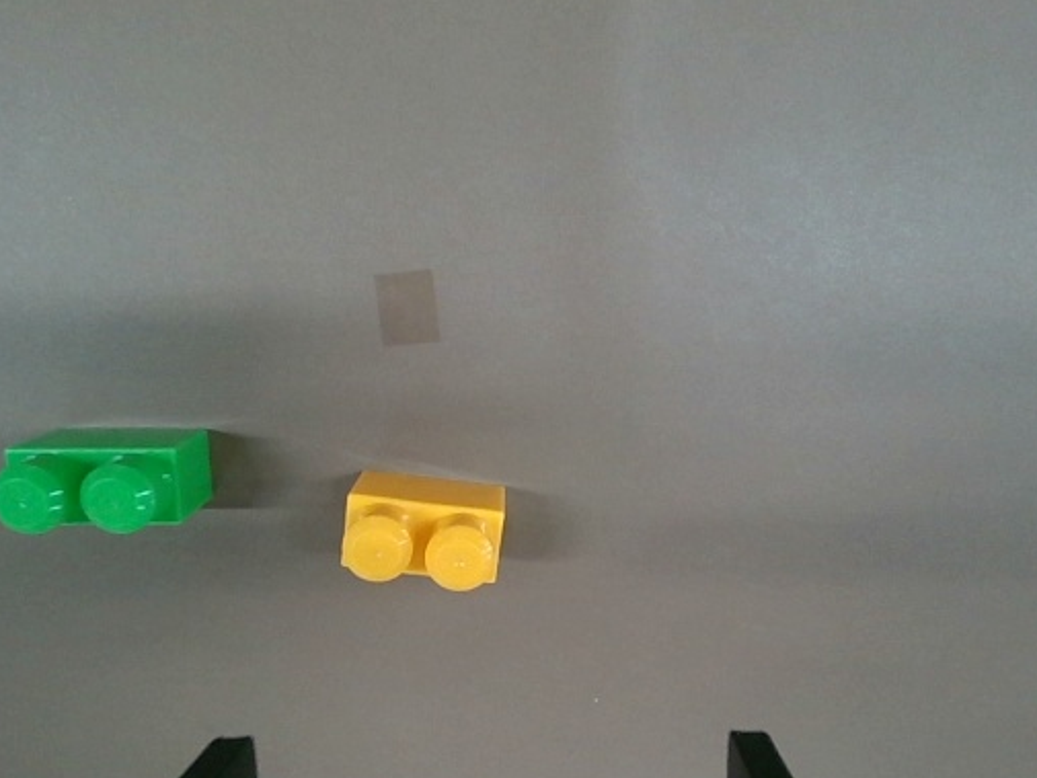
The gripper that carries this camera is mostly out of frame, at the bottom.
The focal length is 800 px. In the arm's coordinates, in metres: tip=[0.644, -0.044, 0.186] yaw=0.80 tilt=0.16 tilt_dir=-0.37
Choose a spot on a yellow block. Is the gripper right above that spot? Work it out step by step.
Yellow block: at (424, 526)
Going straight down, the gripper lands at: (495, 513)
Error right in the picture: about -0.029 m
Error up in the picture: about -0.003 m
Picture right, in the arm's axes = (cos(yaw), sin(yaw)) = (cos(0.80), sin(0.80)) = (0.697, 0.717)
Picture up, in the arm's axes = (-sin(yaw), cos(yaw)) = (-0.717, 0.697)
Move = error right * picture right + error up * picture up = -0.029 * (0.697, 0.717) + (-0.003) * (-0.717, 0.697) = (-0.018, -0.023) m
New position = tip + move = (0.644, -0.044) + (-0.018, -0.023) = (0.626, -0.067) m
Distance to move = sqrt((-0.018)^2 + (-0.023)^2) = 0.029 m
Lined up (within 0.02 m)? 0.029 >= 0.02, so no
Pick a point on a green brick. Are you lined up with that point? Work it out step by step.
Green brick: at (122, 481)
Going straight down, the gripper lands at: (495, 513)
Error right in the picture: about -0.133 m
Error up in the picture: about 0.025 m
Picture right, in the arm's axes = (cos(yaw), sin(yaw)) = (cos(0.80), sin(0.80)) = (0.697, 0.717)
Picture up, in the arm's axes = (-sin(yaw), cos(yaw)) = (-0.717, 0.697)
Move = error right * picture right + error up * picture up = -0.133 * (0.697, 0.717) + 0.025 * (-0.717, 0.697) = (-0.111, -0.078) m
New position = tip + move = (0.644, -0.044) + (-0.111, -0.078) = (0.533, -0.122) m
Distance to move = sqrt((-0.111)^2 + (-0.078)^2) = 0.136 m
Lined up (within 0.02 m)? 0.136 >= 0.02, so no
